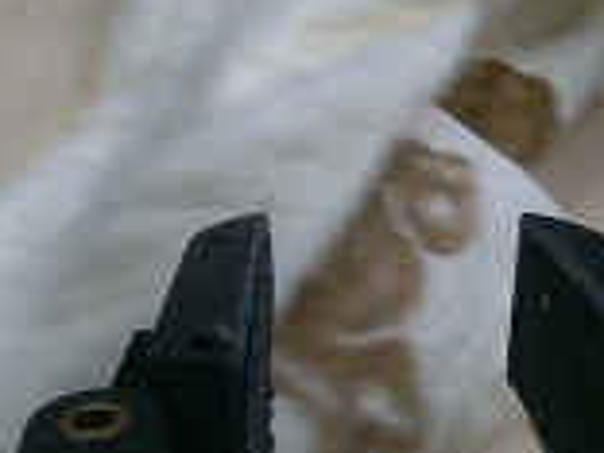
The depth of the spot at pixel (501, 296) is 15.8 cm.
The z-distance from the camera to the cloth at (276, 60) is 15.8 cm.
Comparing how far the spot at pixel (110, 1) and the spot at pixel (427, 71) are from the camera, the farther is the spot at pixel (110, 1).
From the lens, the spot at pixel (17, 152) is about 20.3 cm away.
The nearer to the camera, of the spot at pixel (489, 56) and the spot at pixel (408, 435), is the spot at pixel (408, 435).
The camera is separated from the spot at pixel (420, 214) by 15.5 cm.
